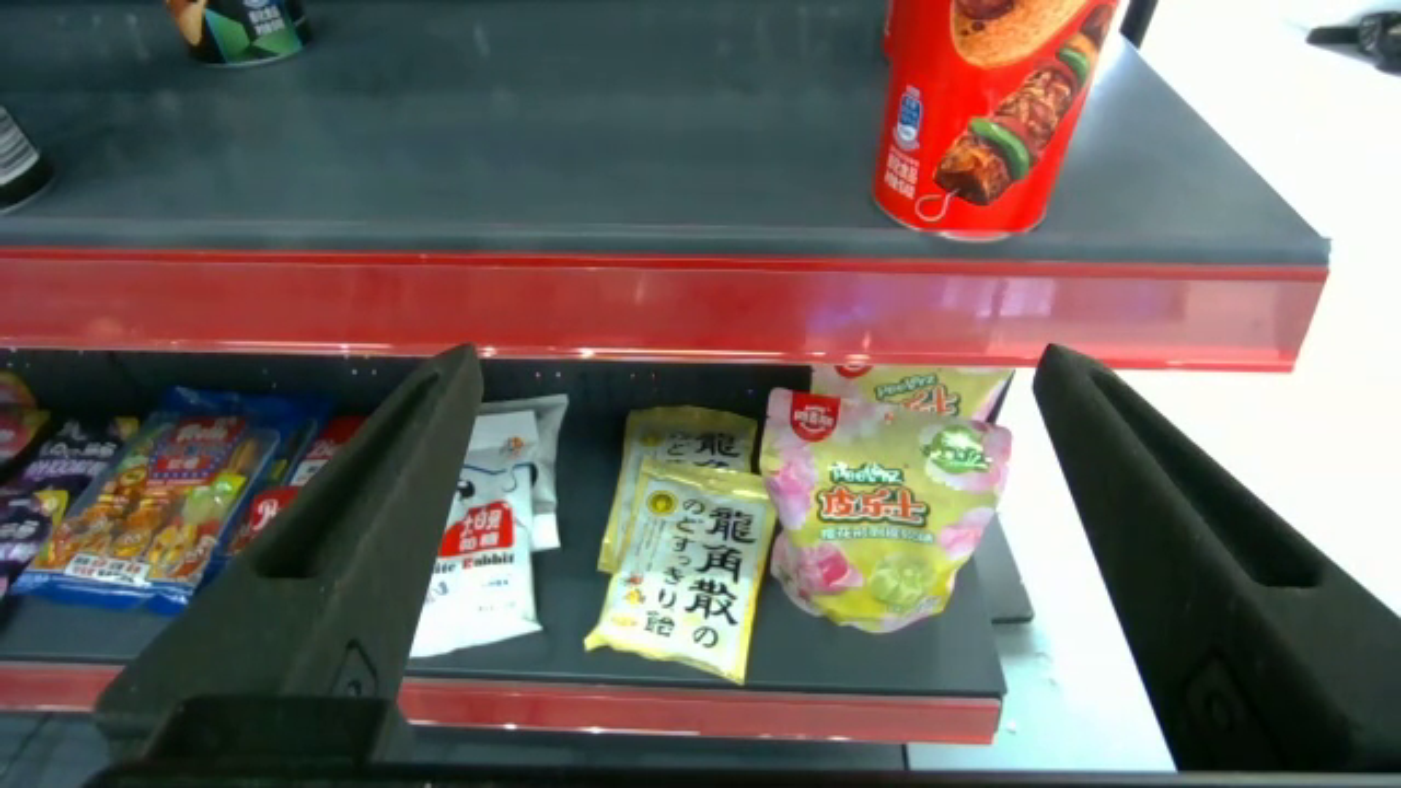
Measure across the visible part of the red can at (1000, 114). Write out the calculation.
Physical span ≈ 6.1 cm
Edges: (888, 104), (1075, 122)
Span in the image = √((1075 - 888)² + (122 - 104)²) = 188 px
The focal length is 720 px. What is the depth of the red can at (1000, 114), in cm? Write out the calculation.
Distance = focal length · physical span / span in the image = 720 · 6.1 / 188 = 23.4 cm
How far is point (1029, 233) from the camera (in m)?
0.264
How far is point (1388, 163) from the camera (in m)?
2.133
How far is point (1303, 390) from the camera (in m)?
1.567
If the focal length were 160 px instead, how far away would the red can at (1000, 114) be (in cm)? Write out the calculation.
Distance = focal length · physical span / span in the image = 160 · 6.1 / 188 = 5.2 cm
